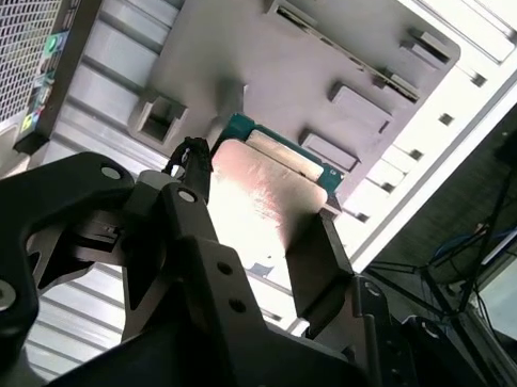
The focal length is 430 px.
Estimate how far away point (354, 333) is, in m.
0.103
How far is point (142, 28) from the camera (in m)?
0.350
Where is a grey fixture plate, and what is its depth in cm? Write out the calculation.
Location: (224, 42)
Edge pixels: (175, 24), (402, 129)
Size in the image = √((402 − 175)² + (129 − 24)²) = 250 px
Real size ≈ 21.7 cm
Depth = focal length × real size / size in the image = 430 × 21.7 / 250 = 37.3 cm
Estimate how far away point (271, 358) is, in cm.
7.4
